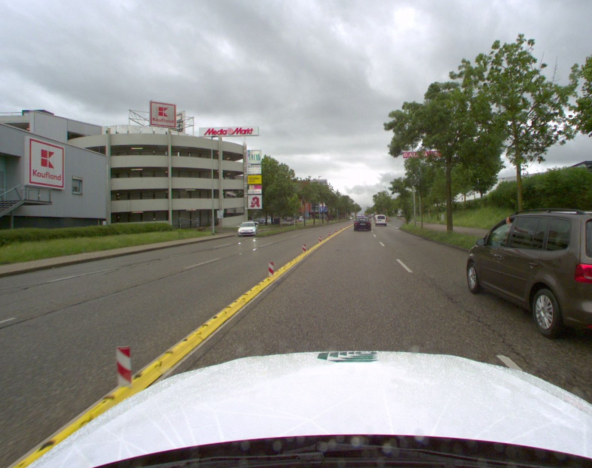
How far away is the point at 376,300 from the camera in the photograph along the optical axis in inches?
254

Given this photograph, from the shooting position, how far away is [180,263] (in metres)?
14.7

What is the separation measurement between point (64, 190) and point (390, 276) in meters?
37.3

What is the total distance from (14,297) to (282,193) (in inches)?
1375

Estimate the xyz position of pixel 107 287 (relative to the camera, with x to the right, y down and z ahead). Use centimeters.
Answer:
(-453, 128, 976)

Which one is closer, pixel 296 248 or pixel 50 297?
pixel 50 297

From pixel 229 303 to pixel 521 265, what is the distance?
4881 mm

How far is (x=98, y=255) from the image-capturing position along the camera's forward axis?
19.8 meters

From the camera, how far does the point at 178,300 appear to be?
7.45 m

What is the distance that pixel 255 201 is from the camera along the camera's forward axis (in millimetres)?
61868

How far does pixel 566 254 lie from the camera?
3875 millimetres

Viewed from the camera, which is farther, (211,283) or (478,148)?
(478,148)

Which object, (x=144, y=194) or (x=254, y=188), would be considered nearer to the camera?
(x=144, y=194)

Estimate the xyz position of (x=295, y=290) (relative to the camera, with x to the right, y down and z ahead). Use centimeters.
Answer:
(6, 114, 762)

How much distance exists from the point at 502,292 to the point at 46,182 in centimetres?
3866

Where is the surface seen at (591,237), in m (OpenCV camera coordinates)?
(4.40, 0.06, 4.85)

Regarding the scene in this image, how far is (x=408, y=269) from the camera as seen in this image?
9986 millimetres

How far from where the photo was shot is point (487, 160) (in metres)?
21.7

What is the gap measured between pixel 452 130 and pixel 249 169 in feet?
152

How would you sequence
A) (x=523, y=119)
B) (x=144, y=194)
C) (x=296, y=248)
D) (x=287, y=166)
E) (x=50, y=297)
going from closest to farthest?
(x=50, y=297) < (x=523, y=119) < (x=296, y=248) < (x=144, y=194) < (x=287, y=166)

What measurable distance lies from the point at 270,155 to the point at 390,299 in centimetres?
6933

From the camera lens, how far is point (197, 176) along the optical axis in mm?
57702

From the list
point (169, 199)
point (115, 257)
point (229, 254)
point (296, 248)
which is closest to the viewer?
point (229, 254)
